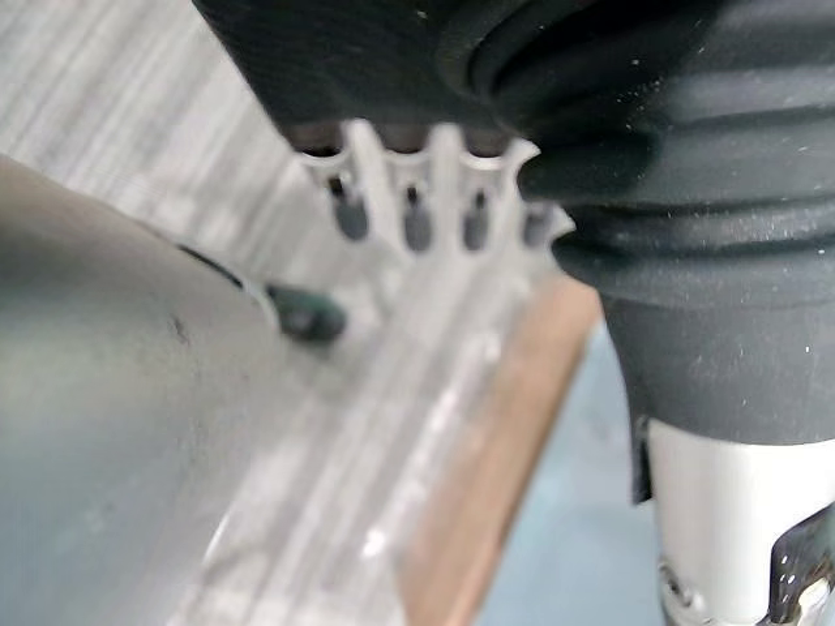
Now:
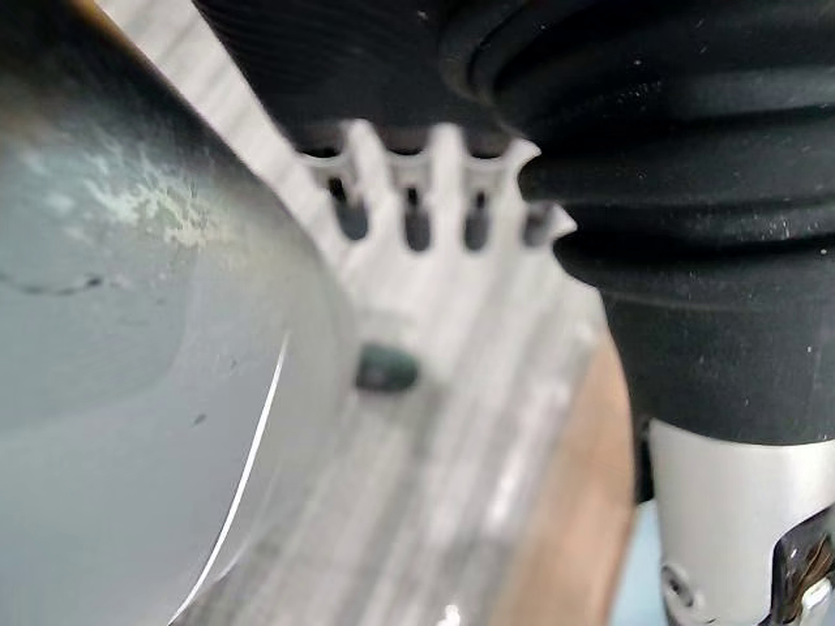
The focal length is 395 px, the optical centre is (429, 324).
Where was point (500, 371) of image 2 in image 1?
[433, 319]
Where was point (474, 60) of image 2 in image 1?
on the gripper
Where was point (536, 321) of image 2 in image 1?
[474, 270]
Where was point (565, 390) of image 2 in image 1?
[497, 339]
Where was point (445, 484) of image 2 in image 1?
[372, 426]
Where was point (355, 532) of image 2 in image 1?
[282, 469]
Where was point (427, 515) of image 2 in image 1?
[353, 454]
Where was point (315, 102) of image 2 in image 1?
on the gripper
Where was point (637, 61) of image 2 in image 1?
on the gripper
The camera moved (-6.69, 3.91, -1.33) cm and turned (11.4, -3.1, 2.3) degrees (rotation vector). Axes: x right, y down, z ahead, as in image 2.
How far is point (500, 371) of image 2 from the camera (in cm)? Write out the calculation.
Match in image 1: (433, 319)
Lens distortion: small
Corrected for the turn = (433, 319) rotated by (-11.4, 3.1, -2.3) degrees = (456, 398)
Shift in x = 456 − 500 = -44 px
Pixels from centre = 456 − 429 = 27 px
Depth = (focal length × move right − pixels from centre × move ahead) / shift = (395 × (-6.69) − 27 × (-1.33)) / (-44) = (-2642.55 − (-35.91)) / (-44) = -2606.64 / (-44) = 59.2 cm
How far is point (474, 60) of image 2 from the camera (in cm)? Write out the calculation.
Match in image 1: it moves with the camera, so can't triangulate
Estimated depth ≈ 6.9 cm
